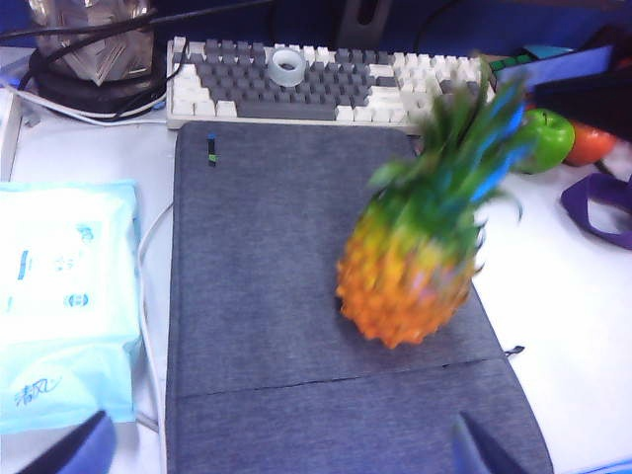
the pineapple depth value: 30.5 cm.
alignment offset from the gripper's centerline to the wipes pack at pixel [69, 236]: Left 19.1 cm, then down 8.9 cm.
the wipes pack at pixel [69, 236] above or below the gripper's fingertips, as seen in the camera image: Above.
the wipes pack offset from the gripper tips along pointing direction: 24.0 cm.
